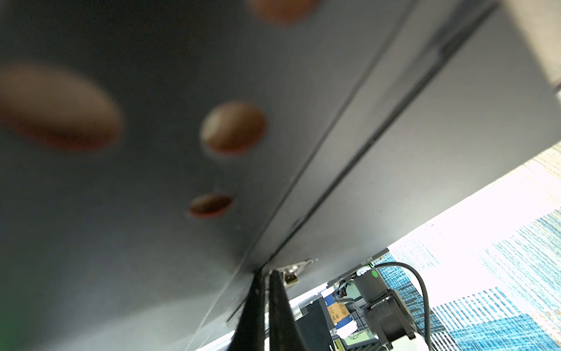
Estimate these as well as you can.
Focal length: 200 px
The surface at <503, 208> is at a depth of 48.3 centimeters.
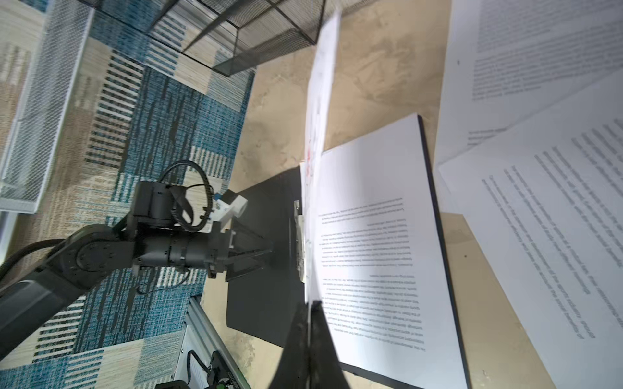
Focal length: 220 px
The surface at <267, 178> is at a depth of 51.3 centimeters.
